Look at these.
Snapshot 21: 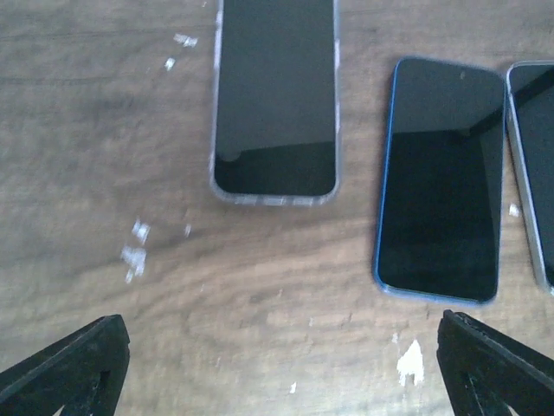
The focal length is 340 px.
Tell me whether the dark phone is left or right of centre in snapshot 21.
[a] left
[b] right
[b]

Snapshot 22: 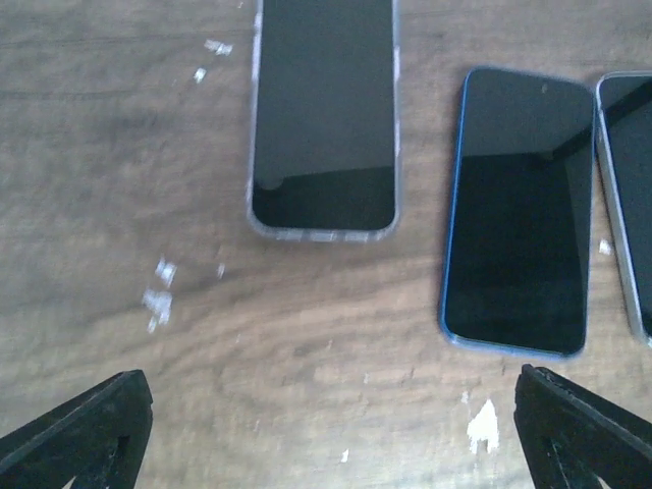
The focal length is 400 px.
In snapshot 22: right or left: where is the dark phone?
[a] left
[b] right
[b]

